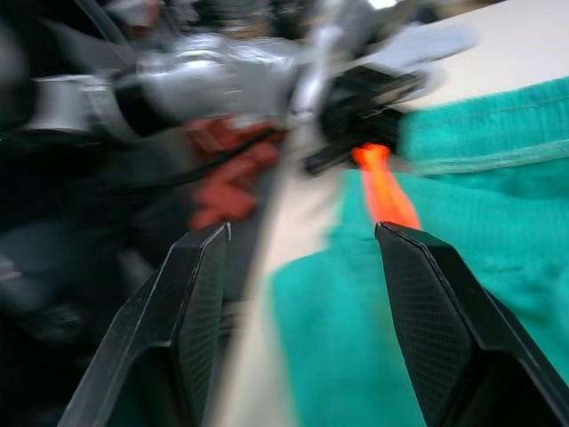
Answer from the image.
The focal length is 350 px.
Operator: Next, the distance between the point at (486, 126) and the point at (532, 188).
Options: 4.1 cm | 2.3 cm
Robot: 4.1 cm
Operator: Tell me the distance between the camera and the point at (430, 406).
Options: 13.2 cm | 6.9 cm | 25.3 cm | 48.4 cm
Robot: 6.9 cm
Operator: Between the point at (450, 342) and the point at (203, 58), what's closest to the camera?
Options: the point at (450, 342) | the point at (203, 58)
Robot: the point at (450, 342)
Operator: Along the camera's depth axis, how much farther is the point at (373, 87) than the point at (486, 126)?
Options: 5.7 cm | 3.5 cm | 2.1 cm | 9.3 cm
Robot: 5.7 cm
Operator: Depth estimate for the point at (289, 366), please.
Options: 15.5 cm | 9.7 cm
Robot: 15.5 cm
